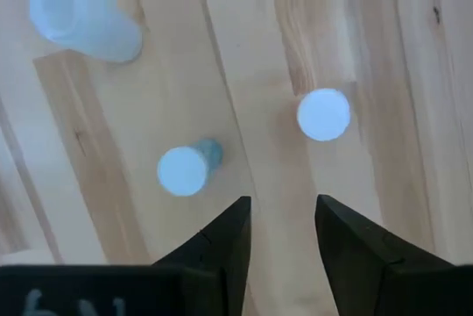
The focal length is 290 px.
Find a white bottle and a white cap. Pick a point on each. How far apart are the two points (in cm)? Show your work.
White bottle: at (85, 25), depth ≈ 14.8 cm
White cap: at (322, 111), depth ≈ 14.3 cm
Difference across the image ≈ 13.1 cm
Depth difference = 14.8 − 14.3 = 0.5 cm
Straight-line distance = √(difference across the image² + depth difference²) = √(13.1² + 0.5²) = 13.1 cm
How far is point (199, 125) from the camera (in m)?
0.211
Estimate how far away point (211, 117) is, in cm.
21.0
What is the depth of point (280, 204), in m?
0.217
